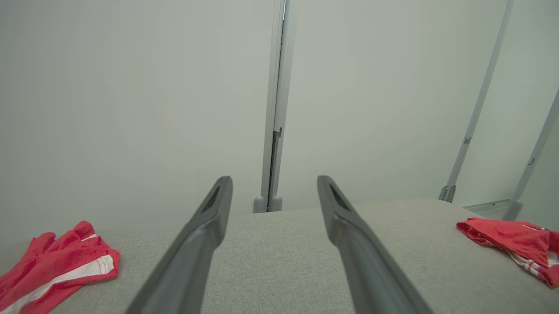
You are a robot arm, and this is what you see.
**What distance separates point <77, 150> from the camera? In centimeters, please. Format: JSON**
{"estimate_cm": 57.9}

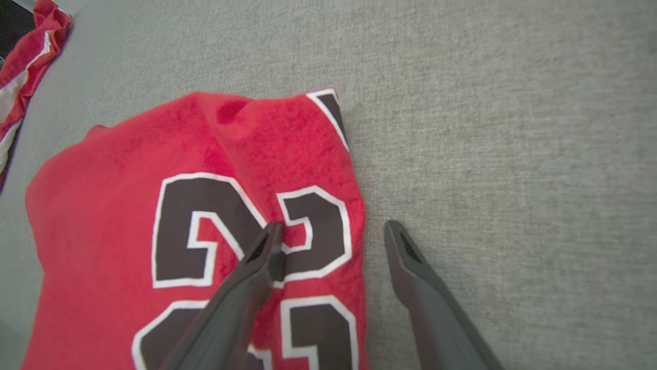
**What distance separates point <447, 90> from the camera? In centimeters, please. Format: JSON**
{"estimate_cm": 9.3}

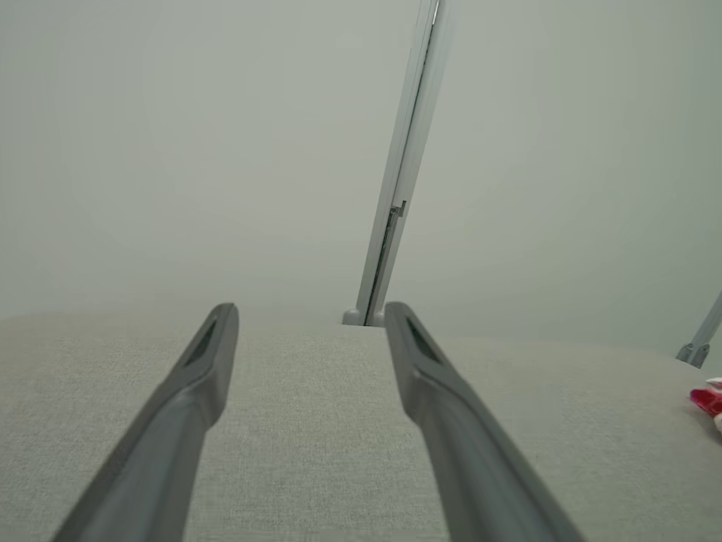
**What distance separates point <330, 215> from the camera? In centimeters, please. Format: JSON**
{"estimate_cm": 77.8}

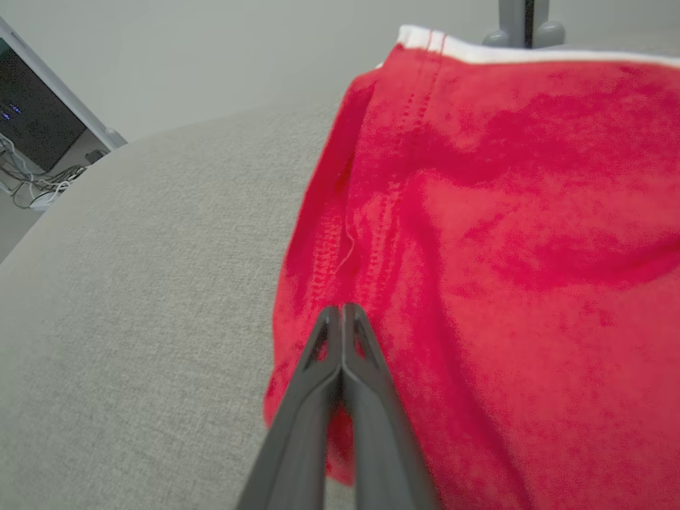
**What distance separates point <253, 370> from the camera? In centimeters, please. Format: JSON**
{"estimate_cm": 15.5}

